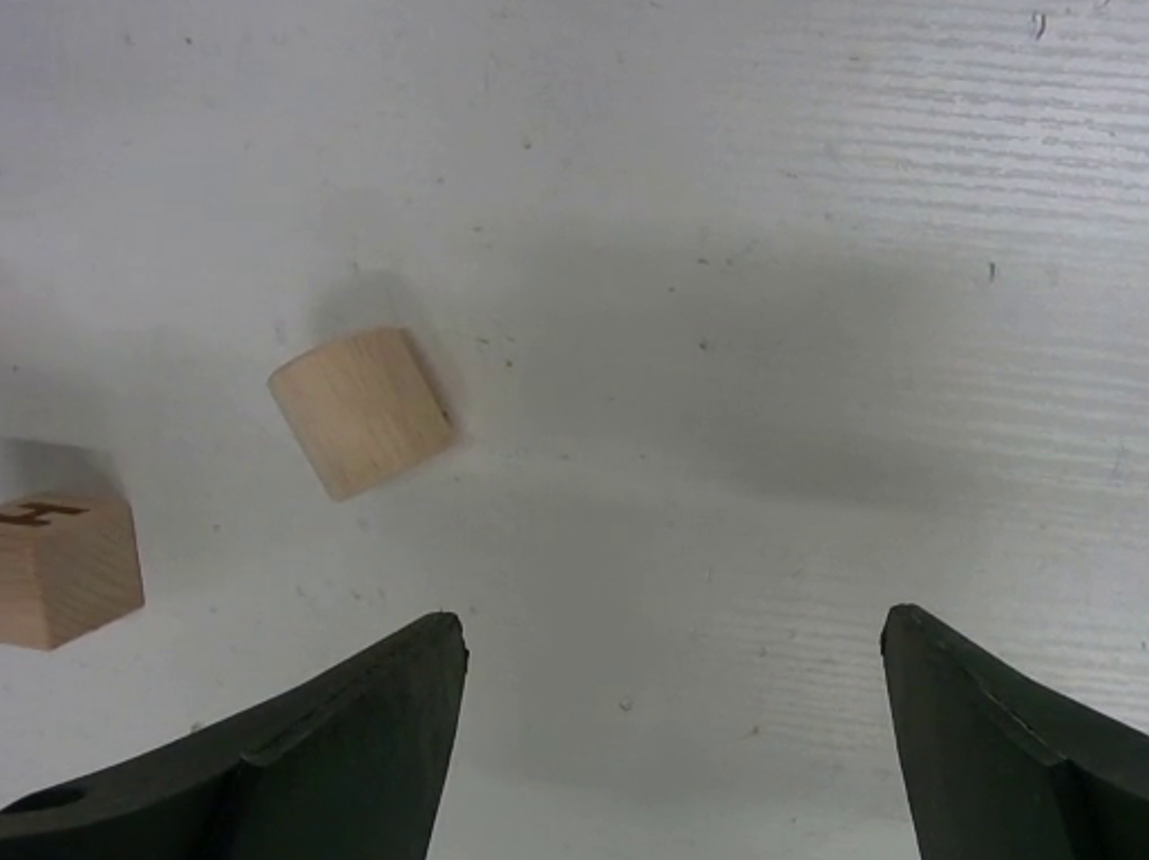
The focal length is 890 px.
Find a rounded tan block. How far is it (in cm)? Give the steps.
Position in the image: (358, 405)
Edge pixels: (328, 342), (394, 474)
Size in pixels = √((394 − 328)² + (474 − 342)²) = 148 px
True size ≈ 2.9 cm
Distance = focal length × true size / size in pixels = 890 × 2.9 / 148 = 17.4 cm
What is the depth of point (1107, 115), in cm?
16.1
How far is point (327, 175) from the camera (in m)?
0.19
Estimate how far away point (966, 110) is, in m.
0.17
